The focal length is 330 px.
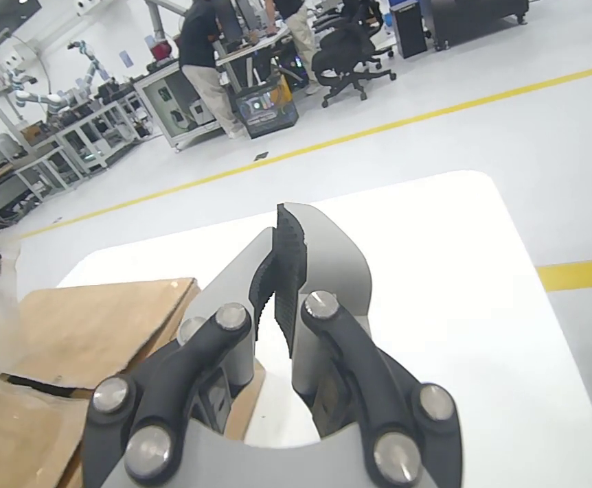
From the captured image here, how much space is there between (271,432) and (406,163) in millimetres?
1665

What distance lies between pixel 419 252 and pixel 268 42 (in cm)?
295.1

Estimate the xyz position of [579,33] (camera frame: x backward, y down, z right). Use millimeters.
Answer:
(-2166, -1468, 1997)

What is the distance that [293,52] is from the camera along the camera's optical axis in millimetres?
3291

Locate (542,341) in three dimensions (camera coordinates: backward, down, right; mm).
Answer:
(-305, 90, 226)

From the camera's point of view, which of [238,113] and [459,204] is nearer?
[459,204]

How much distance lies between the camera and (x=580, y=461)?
23.4 centimetres

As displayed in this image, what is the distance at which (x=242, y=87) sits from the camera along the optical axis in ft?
10.030

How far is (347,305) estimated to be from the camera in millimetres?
100

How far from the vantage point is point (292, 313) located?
4.45 inches

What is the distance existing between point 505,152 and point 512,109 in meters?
0.440

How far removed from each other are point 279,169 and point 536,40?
2154mm

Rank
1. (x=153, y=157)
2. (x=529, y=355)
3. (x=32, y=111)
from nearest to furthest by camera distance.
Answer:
(x=529, y=355), (x=153, y=157), (x=32, y=111)

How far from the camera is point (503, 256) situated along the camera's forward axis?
389 mm

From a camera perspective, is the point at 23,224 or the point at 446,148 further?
the point at 23,224

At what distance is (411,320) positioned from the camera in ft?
1.233

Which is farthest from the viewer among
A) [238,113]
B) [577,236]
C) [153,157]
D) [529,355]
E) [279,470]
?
[153,157]

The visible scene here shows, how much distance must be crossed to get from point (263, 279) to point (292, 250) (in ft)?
0.046

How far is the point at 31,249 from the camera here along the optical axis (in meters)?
3.205

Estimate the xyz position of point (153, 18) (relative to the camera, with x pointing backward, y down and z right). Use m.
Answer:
(-3.255, -2.388, -1.521)

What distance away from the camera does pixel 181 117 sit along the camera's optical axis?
345.7cm

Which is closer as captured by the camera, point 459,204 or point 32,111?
point 459,204

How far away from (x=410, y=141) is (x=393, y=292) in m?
1.744
